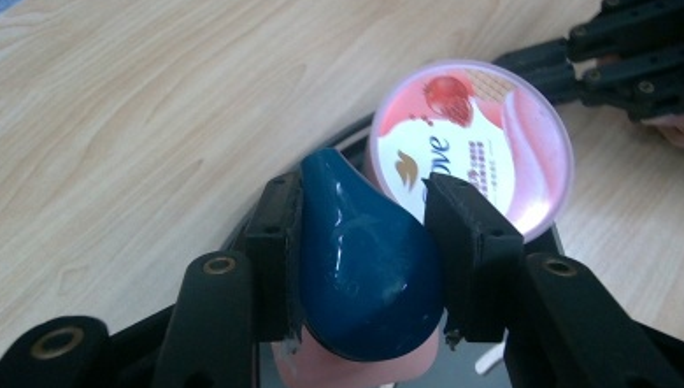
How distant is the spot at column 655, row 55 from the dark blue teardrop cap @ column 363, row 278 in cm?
Just about 18.7 cm.
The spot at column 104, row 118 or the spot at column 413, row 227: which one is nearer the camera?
The spot at column 413, row 227 is in front.
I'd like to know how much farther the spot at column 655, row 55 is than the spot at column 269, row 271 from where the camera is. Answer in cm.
10.2 cm.
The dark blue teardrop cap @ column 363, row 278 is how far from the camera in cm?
Somewhere near 8.8 cm.
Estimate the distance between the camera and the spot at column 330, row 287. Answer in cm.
Close to 8.9 cm.
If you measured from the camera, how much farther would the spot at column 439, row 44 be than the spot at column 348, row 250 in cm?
The gap is 19.0 cm.
